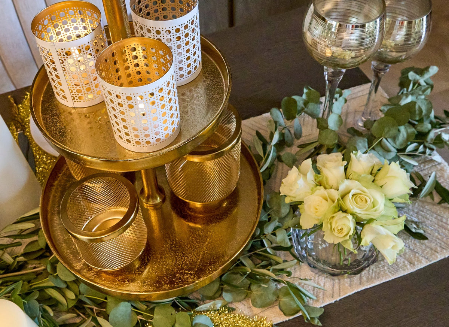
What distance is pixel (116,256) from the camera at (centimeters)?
86.1

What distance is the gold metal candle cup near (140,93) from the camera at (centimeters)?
72.0

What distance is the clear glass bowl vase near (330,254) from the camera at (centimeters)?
92.0

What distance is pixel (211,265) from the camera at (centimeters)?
87.9

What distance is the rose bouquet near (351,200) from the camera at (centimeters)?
80.4

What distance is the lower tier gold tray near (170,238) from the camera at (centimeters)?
91.8

